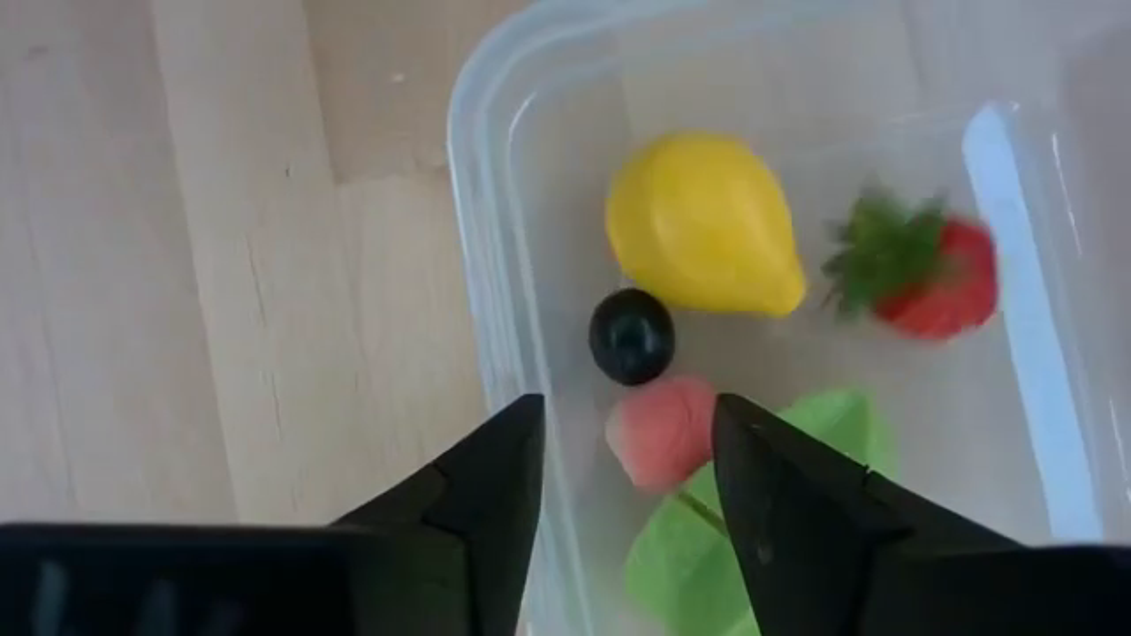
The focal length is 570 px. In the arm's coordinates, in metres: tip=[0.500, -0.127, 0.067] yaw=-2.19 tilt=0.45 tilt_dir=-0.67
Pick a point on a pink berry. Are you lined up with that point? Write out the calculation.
Pink berry: pixel (660, 433)
Where the gripper would land: (599, 407)
Error right in the image: about 0.013 m
Error up in the image: about -0.004 m
Image right, in the arm's axes = (cos(yaw), sin(yaw)) = (cos(-2.19), sin(-2.19)) = (-0.580, -0.814)
Image up, in the arm's axes = (-sin(yaw), cos(yaw)) = (0.814, -0.580)
Move = error right * image right + error up * image up = 0.013 * (-0.580, -0.814) + (-0.004) * (0.814, -0.580) = (-0.011, -0.008) m
Goal = tip + move = (0.500, -0.127) + (-0.011, -0.008) = (0.489, -0.135) m
Distance to move = sqrt((-0.011)^2 + (-0.008)^2) = 0.014 m
Lined up (within 0.02 m)? 0.014 < 0.02, so yes
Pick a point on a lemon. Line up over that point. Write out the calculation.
Lemon: pixel (702, 225)
Where the gripper would land: (599, 407)
Error right in the image: about 0.022 m
Error up in the image: about 0.045 m
Image right, in the arm's axes = (cos(yaw), sin(yaw)) = (cos(-2.19), sin(-2.19)) = (-0.580, -0.814)
Image up, in the arm's axes = (-sin(yaw), cos(yaw)) = (0.814, -0.580)
Move = error right * image right + error up * image up = 0.022 * (-0.580, -0.814) + 0.045 * (0.814, -0.580) = (0.024, -0.044) m
Goal = tip + move = (0.500, -0.127) + (0.024, -0.044) = (0.524, -0.171) m
Distance to move = sqrt(0.024^2 + (-0.044)^2) = 0.050 m
Lined up before the move (within 0.02 m)? 0.050 >= 0.02, so no
